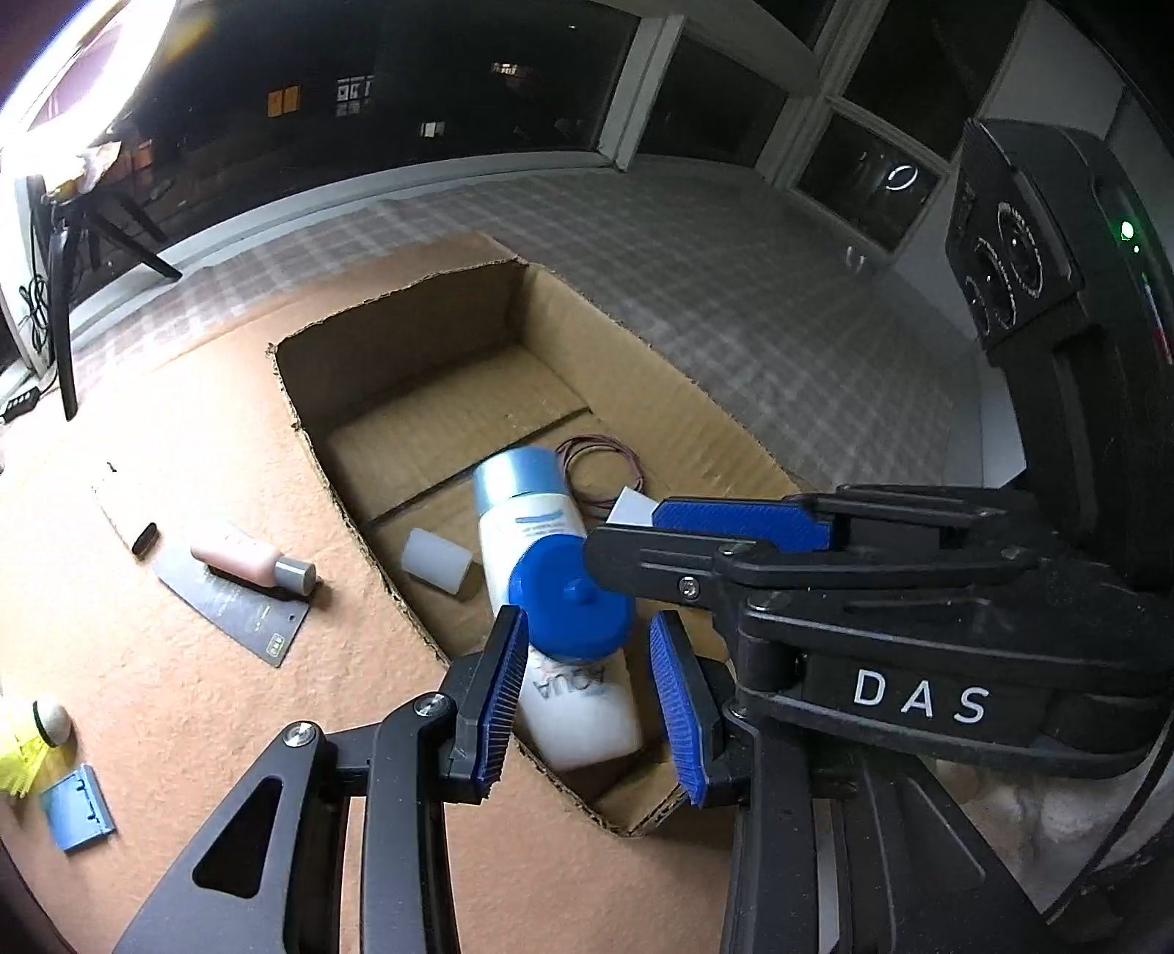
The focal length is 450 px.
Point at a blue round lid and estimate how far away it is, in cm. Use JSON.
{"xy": [580, 621], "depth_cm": 15.6}
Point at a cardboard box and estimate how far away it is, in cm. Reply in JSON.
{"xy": [478, 356], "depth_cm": 28.0}
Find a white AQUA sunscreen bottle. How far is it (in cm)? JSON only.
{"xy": [577, 704], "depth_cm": 15.3}
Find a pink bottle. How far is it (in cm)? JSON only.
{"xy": [218, 544], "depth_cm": 15.9}
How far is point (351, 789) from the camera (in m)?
0.063
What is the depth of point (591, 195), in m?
0.532
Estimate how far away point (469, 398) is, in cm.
25.9
